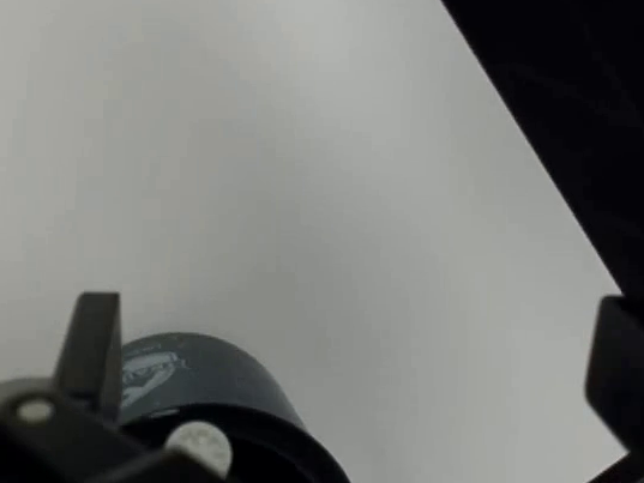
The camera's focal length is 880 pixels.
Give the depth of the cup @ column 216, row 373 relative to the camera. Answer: Approximately 28.8 centimetres
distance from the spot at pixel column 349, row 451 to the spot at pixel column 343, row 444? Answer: Approximately 0.4 centimetres
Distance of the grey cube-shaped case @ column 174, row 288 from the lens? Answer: No grey cube-shaped case in view, so I can't say.
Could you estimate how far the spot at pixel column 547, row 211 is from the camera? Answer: Approximately 37.0 centimetres
